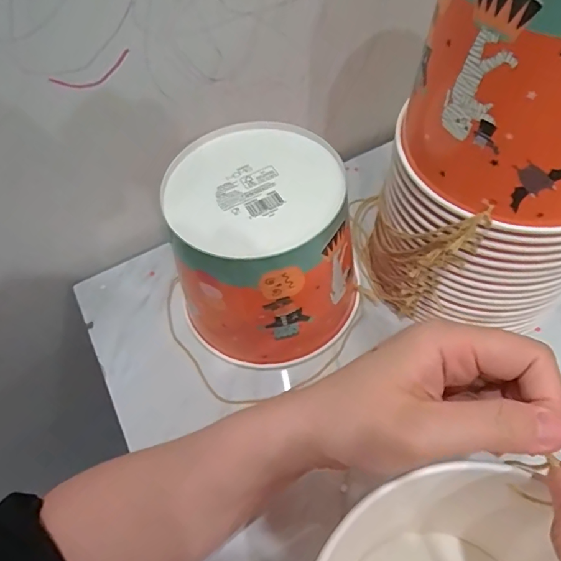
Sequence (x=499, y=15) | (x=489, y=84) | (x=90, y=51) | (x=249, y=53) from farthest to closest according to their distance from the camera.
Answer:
(x=249, y=53)
(x=90, y=51)
(x=489, y=84)
(x=499, y=15)

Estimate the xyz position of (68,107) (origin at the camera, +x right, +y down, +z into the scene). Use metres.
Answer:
(-0.160, -0.131, 0.350)

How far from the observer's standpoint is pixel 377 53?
0.444 meters

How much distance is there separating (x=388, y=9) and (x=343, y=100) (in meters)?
0.087

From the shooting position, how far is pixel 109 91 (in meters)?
0.354

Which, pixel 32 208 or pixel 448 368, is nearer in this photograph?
pixel 448 368

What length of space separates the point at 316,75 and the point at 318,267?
212 millimetres

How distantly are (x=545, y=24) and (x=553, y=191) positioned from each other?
0.089m

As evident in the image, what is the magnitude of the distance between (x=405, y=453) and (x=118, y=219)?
1.187 ft

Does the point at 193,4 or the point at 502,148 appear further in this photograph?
the point at 193,4

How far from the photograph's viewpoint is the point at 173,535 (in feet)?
0.875

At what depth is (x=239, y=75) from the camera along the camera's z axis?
39.2 centimetres

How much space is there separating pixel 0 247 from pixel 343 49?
35.5cm

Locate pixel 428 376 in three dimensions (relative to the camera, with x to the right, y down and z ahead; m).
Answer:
(0.067, 0.043, 0.210)

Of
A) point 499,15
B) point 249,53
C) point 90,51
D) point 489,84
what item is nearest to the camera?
point 499,15

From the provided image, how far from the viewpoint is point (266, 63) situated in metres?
0.392

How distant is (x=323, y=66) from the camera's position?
1.403 ft

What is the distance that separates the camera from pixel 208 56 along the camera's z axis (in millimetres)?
367

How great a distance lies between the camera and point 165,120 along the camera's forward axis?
39.6cm

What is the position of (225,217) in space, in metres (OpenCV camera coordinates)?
(-0.038, -0.043, 0.322)

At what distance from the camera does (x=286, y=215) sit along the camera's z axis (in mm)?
321

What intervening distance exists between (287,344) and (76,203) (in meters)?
0.231

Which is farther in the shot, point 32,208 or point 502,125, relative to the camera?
point 32,208
